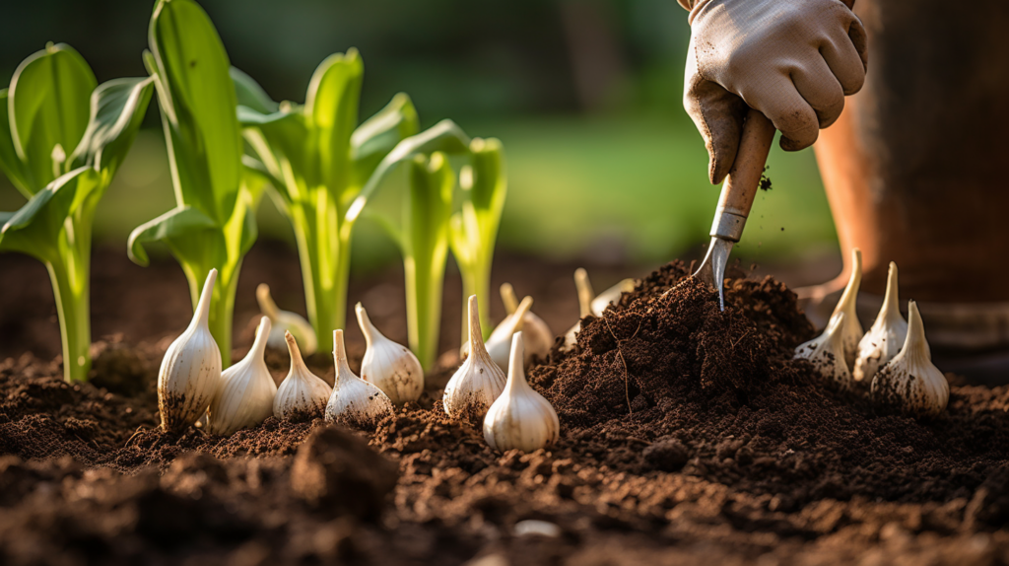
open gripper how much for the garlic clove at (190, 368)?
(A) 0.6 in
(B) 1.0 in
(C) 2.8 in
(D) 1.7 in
(B) 1.0 in
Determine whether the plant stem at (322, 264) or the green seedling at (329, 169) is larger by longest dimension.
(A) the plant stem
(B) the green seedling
(B) the green seedling
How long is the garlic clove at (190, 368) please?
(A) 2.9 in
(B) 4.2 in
(A) 2.9 in
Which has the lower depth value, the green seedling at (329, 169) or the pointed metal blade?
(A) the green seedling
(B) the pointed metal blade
(B) the pointed metal blade
